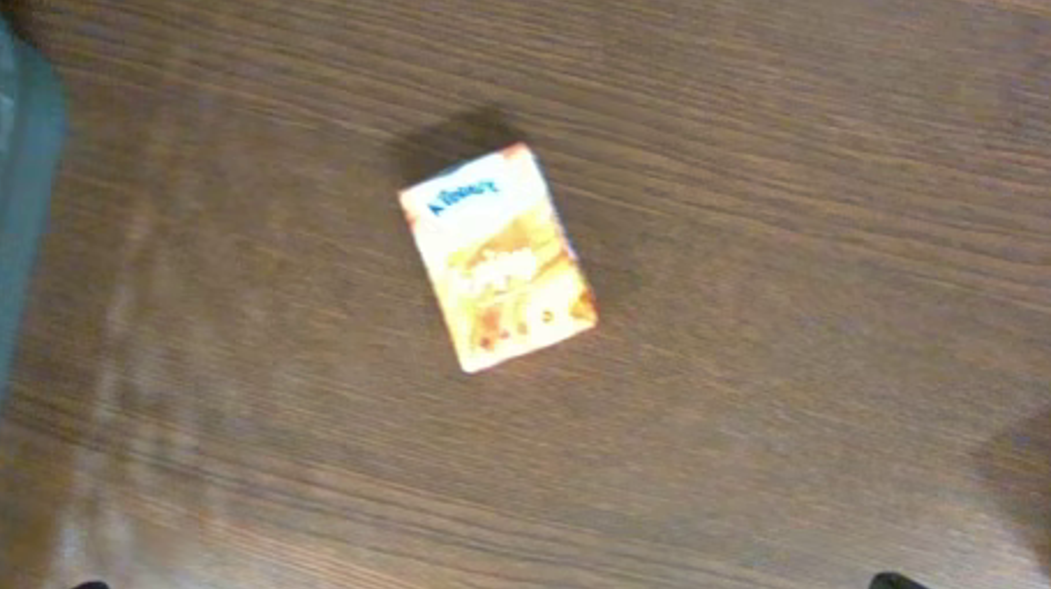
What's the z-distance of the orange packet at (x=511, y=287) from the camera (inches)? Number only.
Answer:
11.1
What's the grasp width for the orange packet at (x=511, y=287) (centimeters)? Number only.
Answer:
5.3
